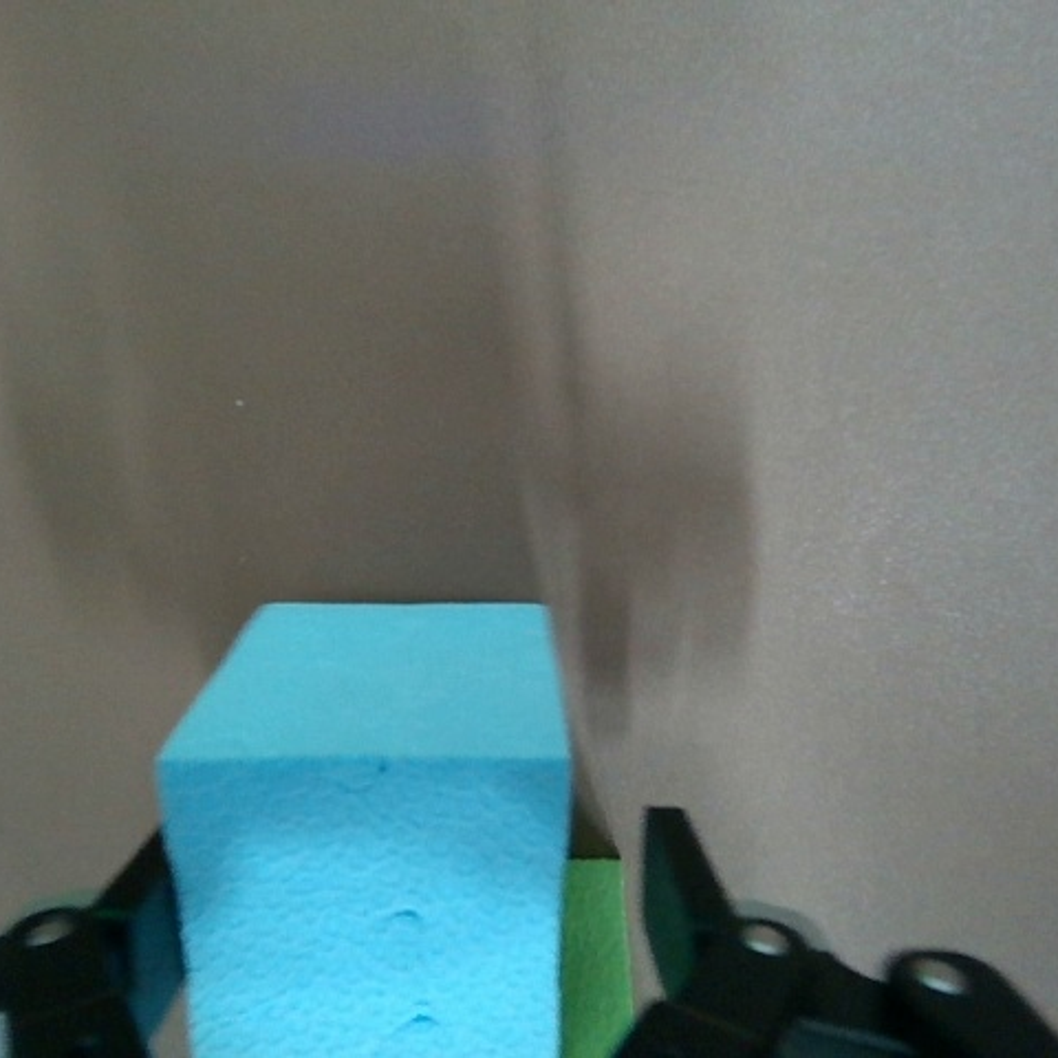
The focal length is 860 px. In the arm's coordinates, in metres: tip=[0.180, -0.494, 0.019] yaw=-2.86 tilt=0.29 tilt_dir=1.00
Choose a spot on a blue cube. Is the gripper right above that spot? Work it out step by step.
Blue cube: pixel (366, 847)
Going straight down, the gripper lands at: (433, 861)
Gap right in the image ≈ 0.002 m
Gap up in the image ≈ 0.028 m
Image right, in the arm's axes = (cos(yaw), sin(yaw)) = (cos(-2.86), sin(-2.86)) = (-0.961, -0.278)
Image up, in the arm's axes = (-sin(yaw), cos(yaw)) = (0.278, -0.961)
Move = gap right × image right + gap up × image up = 0.002 × (-0.961, -0.278) + 0.028 × (0.278, -0.961) = (0.006, -0.027) m
Goal = tip + move = (0.180, -0.494) + (0.006, -0.027) = (0.186, -0.521) m
Length of the move = √(0.006² + (-0.027)²) = 0.028 m
Lined up (within 0.02 m)? 0.028 ≥ 0.02, so no
